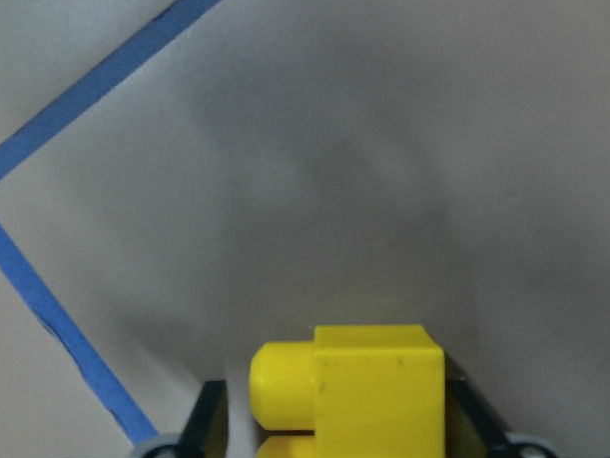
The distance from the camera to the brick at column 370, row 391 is 129 millimetres.
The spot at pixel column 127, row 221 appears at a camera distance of 153 millimetres.
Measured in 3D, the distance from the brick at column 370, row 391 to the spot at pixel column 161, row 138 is 103 millimetres.
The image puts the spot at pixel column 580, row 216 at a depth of 149 millimetres.
